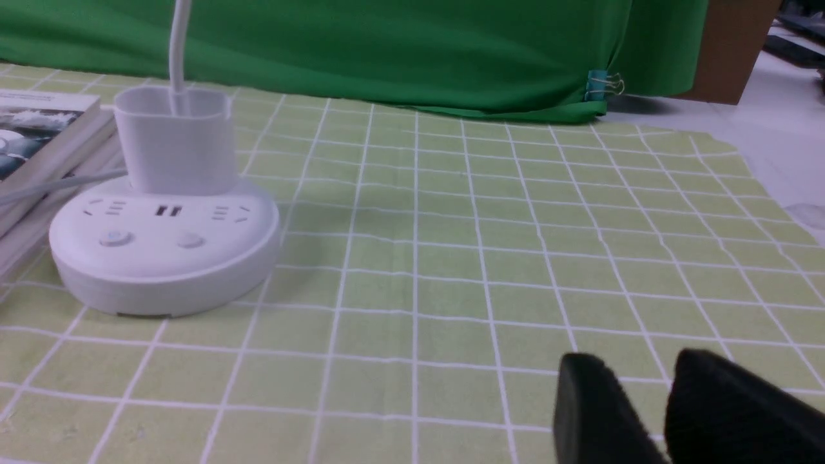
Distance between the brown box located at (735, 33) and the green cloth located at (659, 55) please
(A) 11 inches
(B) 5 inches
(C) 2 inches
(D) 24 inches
(B)
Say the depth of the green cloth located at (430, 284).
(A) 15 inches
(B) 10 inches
(A)
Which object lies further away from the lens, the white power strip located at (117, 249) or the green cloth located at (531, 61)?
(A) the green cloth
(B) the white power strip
(A)
